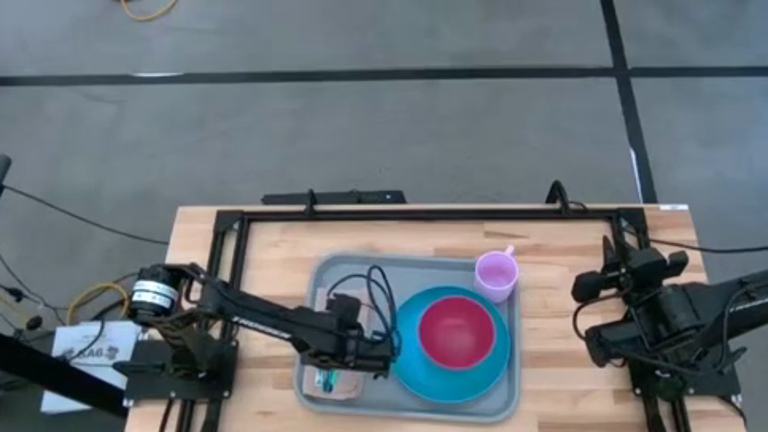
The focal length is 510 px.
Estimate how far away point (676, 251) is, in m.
0.801
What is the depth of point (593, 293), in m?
0.806
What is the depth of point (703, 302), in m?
0.685
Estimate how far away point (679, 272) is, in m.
0.813
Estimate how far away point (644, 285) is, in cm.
76.2
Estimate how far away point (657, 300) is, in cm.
70.4
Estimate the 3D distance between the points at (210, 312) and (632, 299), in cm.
61.3
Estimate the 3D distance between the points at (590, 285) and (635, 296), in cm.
6.7
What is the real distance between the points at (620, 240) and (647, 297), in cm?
15.2
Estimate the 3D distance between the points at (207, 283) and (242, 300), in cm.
5.1
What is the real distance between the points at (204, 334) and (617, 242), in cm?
74.0
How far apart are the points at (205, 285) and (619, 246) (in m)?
0.650
